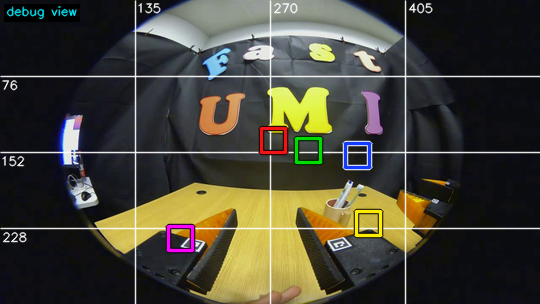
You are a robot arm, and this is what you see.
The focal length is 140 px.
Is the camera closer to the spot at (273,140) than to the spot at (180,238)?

no

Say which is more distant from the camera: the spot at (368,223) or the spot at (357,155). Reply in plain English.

The spot at (357,155) is more distant.

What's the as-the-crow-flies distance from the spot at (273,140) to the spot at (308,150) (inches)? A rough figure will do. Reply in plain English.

Just about 6 inches.

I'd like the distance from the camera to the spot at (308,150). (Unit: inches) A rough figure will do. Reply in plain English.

20 inches or so.

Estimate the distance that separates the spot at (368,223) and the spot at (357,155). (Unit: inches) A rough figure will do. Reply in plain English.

~14 inches

